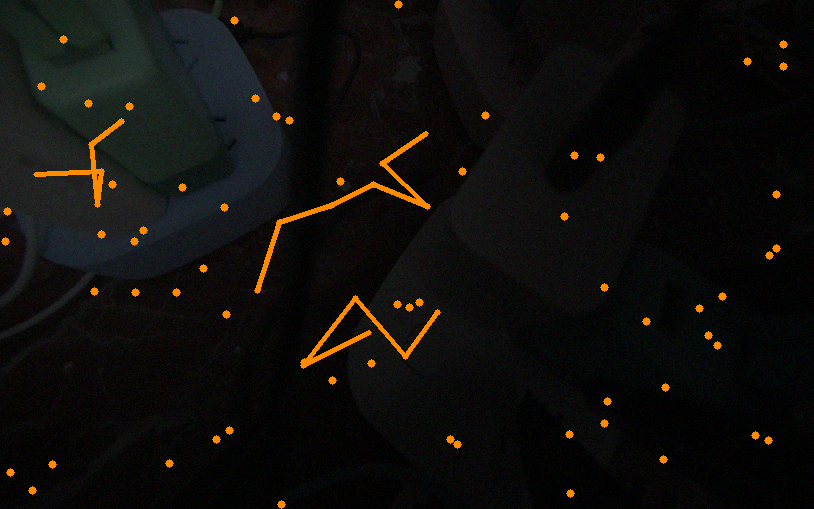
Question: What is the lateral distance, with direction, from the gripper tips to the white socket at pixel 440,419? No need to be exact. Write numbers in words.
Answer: thirteen millimetres right

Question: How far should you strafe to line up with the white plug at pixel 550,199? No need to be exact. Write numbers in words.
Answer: twenty-nine millimetres right

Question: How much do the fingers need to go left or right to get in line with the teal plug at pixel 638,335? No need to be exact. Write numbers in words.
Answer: fifty millimetres right

